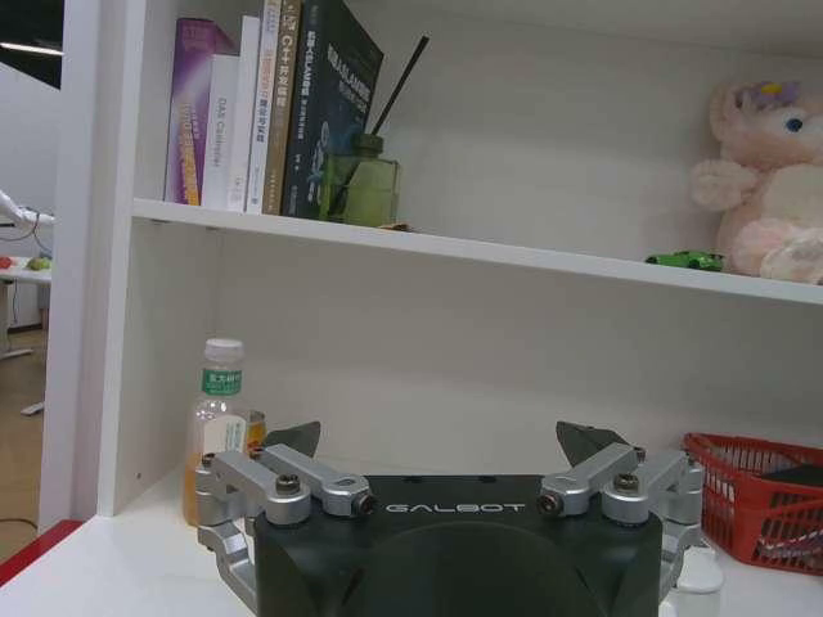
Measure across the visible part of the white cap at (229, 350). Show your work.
Actual size: about 4.0 cm
Edges: (205, 350), (243, 350)
Size in the image = 243 - 205 = 38 px
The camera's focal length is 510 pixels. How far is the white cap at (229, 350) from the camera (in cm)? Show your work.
Depth = focal length * actual size / size in the image = 510 * 4.0 / 38 = 53.7 cm
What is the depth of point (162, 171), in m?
0.563
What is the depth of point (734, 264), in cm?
61.0
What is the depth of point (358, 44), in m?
0.636
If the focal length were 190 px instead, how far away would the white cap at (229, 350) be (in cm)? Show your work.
Depth = focal length * actual size / size in the image = 190 * 4.0 / 38 = 20.0 cm
